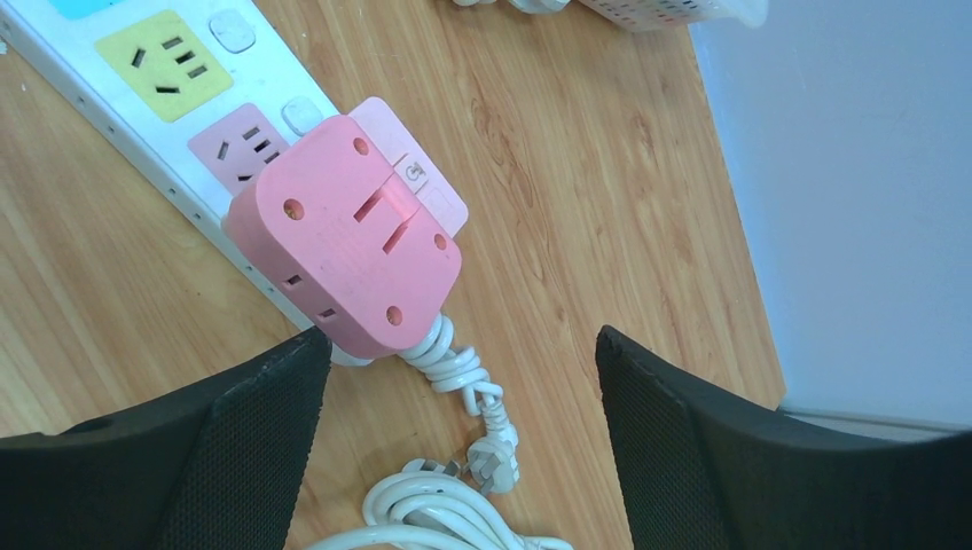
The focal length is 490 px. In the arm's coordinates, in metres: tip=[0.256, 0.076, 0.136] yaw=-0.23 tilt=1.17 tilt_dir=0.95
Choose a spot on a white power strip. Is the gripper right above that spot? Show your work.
White power strip: at (52, 39)
Going straight down, the gripper lands at: (302, 340)
Gap right in the image ≈ -0.104 m
Gap up in the image ≈ 0.099 m
Image right, in the arm's axes = (cos(yaw), sin(yaw)) = (cos(-0.23), sin(-0.23)) = (0.974, -0.228)
Image up, in the arm's axes = (-sin(yaw), cos(yaw)) = (0.228, 0.974)
Move = gap right · image right + gap up · image up = -0.104 · (0.974, -0.228) + 0.099 · (0.228, 0.974) = (-0.079, 0.120) m
Goal = tip + move = (0.256, 0.076) + (-0.079, 0.120) = (0.177, 0.196) m
Length of the move = √((-0.079)² + 0.120²) = 0.144 m
Lined up (within 0.02 m)? 0.144 ≥ 0.02, so no
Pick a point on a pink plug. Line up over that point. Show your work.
Pink plug: at (329, 224)
Going straight down, the gripper lands at: (302, 340)
Gap right in the image ≈ -0.040 m (measured in the arm's xy plane; from this camera angle, the point appears right of the landing spot)
Gap up in the image ≈ 0.031 m
Image right, in the arm's axes = (cos(yaw), sin(yaw)) = (cos(-0.23), sin(-0.23)) = (0.974, -0.228)
Image up, in the arm's axes = (-sin(yaw), cos(yaw)) = (0.228, 0.974)
Move = gap right · image right + gap up · image up = -0.040 · (0.974, -0.228) + 0.031 · (0.228, 0.974) = (-0.032, 0.039) m
Goal = tip + move = (0.256, 0.076) + (-0.032, 0.039) = (0.224, 0.115) m
Length of the move = √((-0.032)² + 0.039²) = 0.050 m
Lined up already (within 0.02 m)? 0.050 ≥ 0.02, so no
